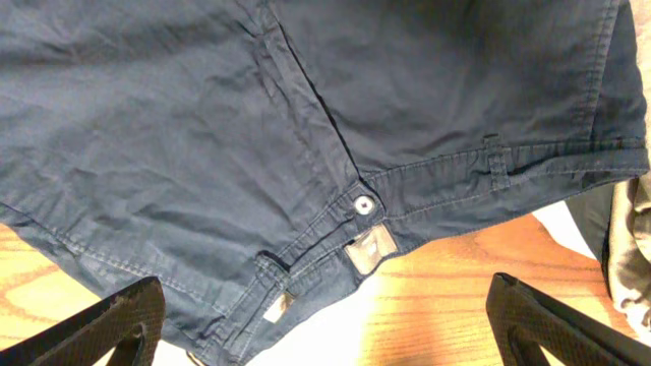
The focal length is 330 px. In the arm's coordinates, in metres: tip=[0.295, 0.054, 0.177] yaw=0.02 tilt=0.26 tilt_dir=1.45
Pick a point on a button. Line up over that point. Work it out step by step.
Button: pixel (364, 204)
Where the gripper would land: (315, 183)
Offset right in the image ≈ 0.042 m
Offset up in the image ≈ -0.019 m
Image right, in the arm's axes = (cos(yaw), sin(yaw)) = (cos(0.02), sin(0.02)) = (1.000, 0.020)
Image up, in the arm's axes = (-sin(yaw), cos(yaw)) = (-0.020, 1.000)
Move = offset right × image right + offset up × image up = 0.042 × (1.000, 0.020) + (-0.019) × (-0.020, 1.000) = (0.042, -0.018) m
Target = tip + move = (0.295, 0.054) + (0.042, -0.018) = (0.337, 0.036) m
Length of the move = √(0.042² + (-0.018)²) = 0.046 m
Lined up before the move (within 0.02 m)? 0.046 ≥ 0.02, so no
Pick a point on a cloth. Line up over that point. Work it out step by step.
Cloth: pixel (236, 133)
Where the gripper would land: (315, 183)
Offset right in the image ≈ -0.065 m
Offset up in the image ≈ 0.042 m
Image right, in the arm's axes = (cos(yaw), sin(yaw)) = (cos(0.02), sin(0.02)) = (1.000, 0.020)
Image up, in the arm's axes = (-sin(yaw), cos(yaw)) = (-0.020, 1.000)
Move = offset right × image right + offset up × image up = -0.065 × (1.000, 0.020) + 0.042 × (-0.020, 1.000) = (-0.066, 0.041) m
Target = tip + move = (0.295, 0.054) + (-0.066, 0.041) = (0.229, 0.095) m
Length of the move = √((-0.066)² + 0.041²) = 0.078 m
Lined up before the move (within 0.02 m)? 0.078 ≥ 0.02, so no
